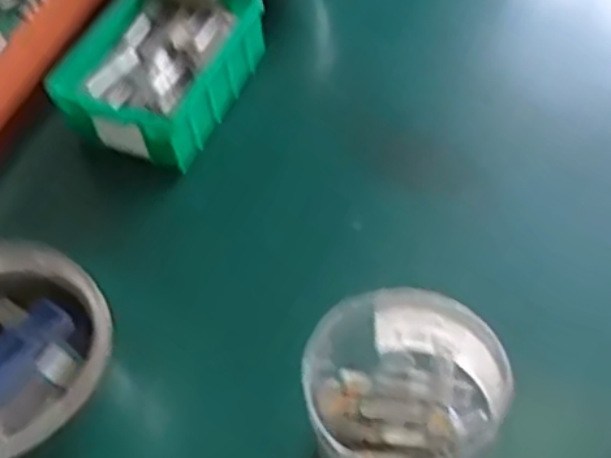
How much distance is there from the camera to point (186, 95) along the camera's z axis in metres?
0.572

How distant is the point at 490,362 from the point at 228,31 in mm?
311

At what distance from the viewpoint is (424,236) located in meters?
1.014

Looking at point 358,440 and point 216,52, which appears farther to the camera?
point 216,52

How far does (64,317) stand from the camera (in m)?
0.471

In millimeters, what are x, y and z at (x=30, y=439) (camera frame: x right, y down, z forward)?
(-140, 108, 435)

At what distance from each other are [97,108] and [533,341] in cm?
66.0

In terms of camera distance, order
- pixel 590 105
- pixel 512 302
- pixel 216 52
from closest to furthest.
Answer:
pixel 216 52, pixel 590 105, pixel 512 302

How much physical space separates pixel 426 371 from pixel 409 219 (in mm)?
554

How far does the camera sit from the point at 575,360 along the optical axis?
1.001m

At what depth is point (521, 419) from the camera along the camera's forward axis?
103.0 centimetres

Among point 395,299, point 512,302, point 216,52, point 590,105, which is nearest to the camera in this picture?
point 395,299

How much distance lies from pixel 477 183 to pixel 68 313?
60.6cm

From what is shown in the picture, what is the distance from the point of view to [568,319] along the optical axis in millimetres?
985

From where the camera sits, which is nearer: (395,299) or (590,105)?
(395,299)

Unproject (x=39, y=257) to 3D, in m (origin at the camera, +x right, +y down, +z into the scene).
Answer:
(-0.144, 0.016, 0.466)

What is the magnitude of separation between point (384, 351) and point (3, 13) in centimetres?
42.3

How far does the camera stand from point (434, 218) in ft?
3.273

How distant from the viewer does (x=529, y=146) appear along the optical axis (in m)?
0.942

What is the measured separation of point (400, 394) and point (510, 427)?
25.28 inches

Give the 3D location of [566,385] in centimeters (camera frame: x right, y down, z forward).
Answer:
(33.7, 20.3, 101.1)

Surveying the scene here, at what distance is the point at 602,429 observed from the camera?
1.006 meters

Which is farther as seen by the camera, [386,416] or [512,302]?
[512,302]
